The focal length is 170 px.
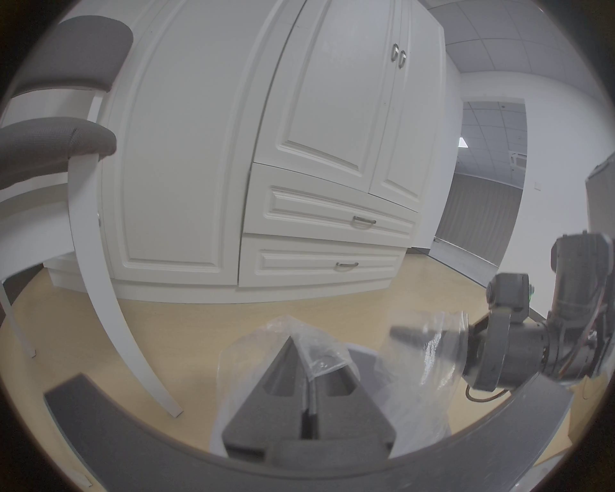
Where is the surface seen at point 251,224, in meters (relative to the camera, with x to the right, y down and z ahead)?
(-0.148, -0.060, 0.427)

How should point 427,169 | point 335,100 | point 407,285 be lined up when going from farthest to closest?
point 407,285 → point 427,169 → point 335,100

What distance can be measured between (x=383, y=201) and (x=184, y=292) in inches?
29.59

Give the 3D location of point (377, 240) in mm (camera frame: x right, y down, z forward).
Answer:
(283, -26, 643)

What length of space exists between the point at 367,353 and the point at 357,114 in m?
0.61

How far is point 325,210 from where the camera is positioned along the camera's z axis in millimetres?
496

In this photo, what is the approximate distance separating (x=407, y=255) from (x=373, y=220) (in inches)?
58.88

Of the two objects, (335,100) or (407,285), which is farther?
(407,285)

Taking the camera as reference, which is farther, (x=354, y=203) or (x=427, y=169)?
(x=427, y=169)

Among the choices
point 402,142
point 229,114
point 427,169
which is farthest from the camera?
point 427,169

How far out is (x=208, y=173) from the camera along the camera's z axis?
1.125ft

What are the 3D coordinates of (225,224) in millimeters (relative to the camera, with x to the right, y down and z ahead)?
(-215, -58, 409)

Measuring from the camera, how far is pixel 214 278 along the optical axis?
0.45m

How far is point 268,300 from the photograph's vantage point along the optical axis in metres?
0.58

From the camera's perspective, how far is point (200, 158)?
1.056 ft

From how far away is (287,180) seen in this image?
417mm

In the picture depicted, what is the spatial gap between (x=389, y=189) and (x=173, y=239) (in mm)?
736

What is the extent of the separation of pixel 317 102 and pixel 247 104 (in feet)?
0.62

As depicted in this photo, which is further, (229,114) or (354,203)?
(354,203)

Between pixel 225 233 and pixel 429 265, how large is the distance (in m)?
1.93

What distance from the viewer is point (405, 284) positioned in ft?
3.19

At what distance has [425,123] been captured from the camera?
53.7 cm

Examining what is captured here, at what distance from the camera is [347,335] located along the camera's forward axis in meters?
0.51
